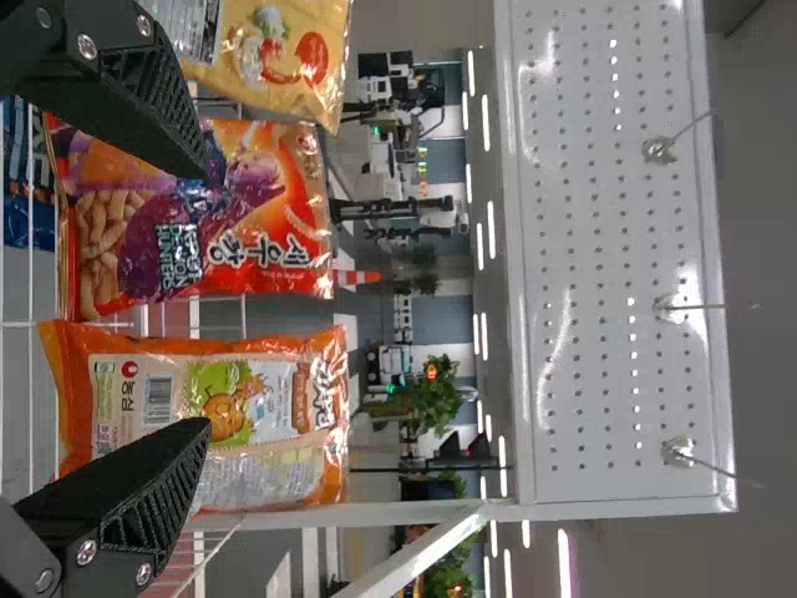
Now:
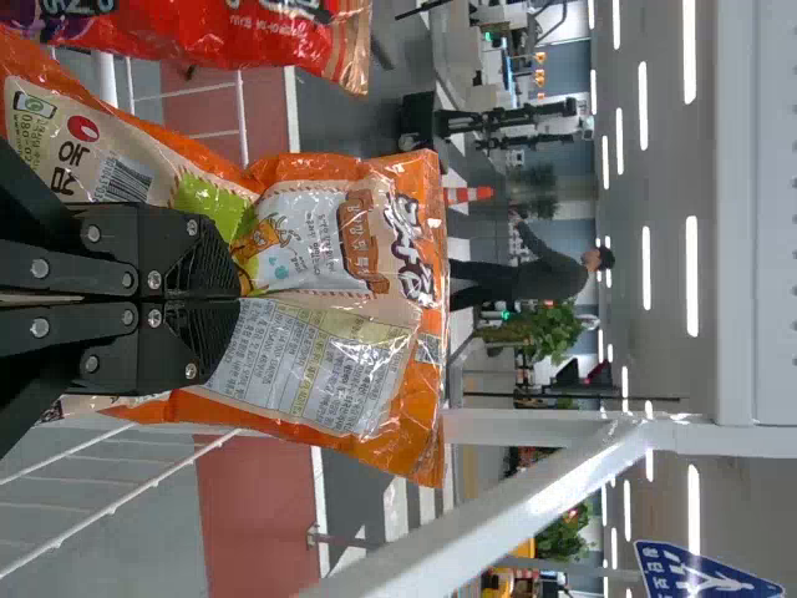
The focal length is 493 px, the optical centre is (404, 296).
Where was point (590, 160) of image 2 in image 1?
[467, 245]
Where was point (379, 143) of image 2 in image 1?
hidden
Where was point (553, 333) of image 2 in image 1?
[436, 406]
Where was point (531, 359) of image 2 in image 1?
[415, 432]
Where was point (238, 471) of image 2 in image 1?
hidden
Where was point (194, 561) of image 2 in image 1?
out of view
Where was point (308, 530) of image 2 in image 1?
out of view
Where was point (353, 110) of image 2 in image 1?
hidden
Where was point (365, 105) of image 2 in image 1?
hidden
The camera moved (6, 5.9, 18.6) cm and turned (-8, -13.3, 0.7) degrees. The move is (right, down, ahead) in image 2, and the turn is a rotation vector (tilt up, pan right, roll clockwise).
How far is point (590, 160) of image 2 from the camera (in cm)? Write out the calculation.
Match in image 1: (467, 245)
Lens distortion: small
Corrected for the turn = (467, 245) rotated by (8, 13.3, -0.7) degrees = (591, 167)
Disparity in y = 167 - 160 = 7 px, too small to triangulate
Estimated depth ≈ 646.3 cm
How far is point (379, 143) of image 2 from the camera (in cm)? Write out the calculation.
Match in image 1: hidden, so can't triangulate
Estimated depth ≈ 347.4 cm
